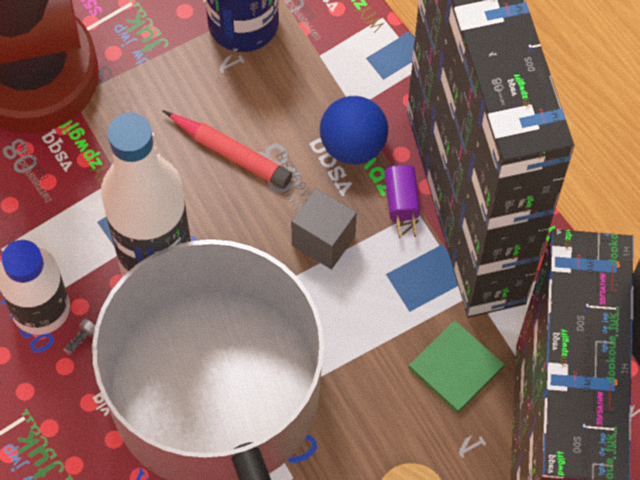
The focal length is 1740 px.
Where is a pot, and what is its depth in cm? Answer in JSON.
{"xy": [210, 361], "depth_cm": 137.0}
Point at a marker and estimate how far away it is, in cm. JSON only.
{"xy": [234, 151], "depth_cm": 143.2}
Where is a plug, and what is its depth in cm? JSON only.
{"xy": [402, 195], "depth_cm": 140.8}
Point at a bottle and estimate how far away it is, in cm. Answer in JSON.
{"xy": [33, 287], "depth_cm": 131.4}
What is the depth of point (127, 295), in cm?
132.2
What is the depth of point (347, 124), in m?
1.398
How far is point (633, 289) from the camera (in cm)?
118.1
